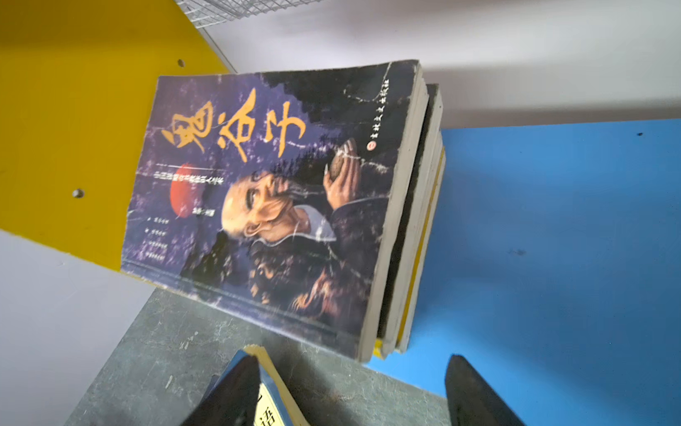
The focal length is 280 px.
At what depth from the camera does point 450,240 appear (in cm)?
20.8

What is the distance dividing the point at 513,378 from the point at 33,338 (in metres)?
0.671

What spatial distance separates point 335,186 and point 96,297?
59.3cm

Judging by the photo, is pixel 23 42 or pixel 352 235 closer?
pixel 352 235

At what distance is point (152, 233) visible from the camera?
8.50 inches

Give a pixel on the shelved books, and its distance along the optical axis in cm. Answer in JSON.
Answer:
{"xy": [277, 196], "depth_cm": 17.0}

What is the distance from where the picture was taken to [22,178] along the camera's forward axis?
0.178 meters

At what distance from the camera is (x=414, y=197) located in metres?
0.147

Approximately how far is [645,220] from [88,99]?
372mm

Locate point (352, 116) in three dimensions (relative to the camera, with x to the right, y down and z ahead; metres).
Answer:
(0.007, -0.052, 0.161)

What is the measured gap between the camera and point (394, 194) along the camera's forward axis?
136 millimetres

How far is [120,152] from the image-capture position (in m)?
0.218

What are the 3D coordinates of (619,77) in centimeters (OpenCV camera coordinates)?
(30.4, -13.8, 29.1)

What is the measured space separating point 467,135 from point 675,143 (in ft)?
0.429

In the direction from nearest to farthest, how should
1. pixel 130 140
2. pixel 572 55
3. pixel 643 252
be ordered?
pixel 643 252
pixel 130 140
pixel 572 55

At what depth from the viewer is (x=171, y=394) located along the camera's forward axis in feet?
1.380

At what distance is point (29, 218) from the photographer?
18.2 cm

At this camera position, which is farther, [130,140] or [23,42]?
[130,140]
